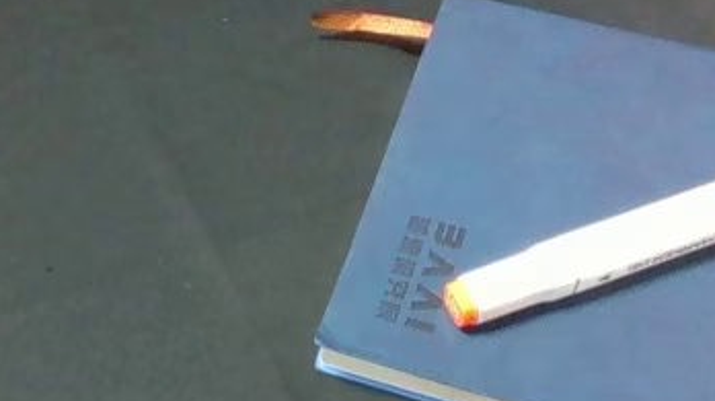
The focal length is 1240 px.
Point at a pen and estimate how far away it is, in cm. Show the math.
Location: (582, 260)
Opposite edges: (658, 202), (677, 256)
Size in the image = √((677 - 658)² + (256 - 202)²) = 57 px
Actual size ≈ 1.8 cm
Depth = focal length × actual size / size in the image = 1240 × 1.8 / 57 = 39.2 cm
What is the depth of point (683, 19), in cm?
46.5
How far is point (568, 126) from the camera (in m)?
0.417
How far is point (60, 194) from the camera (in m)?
0.432
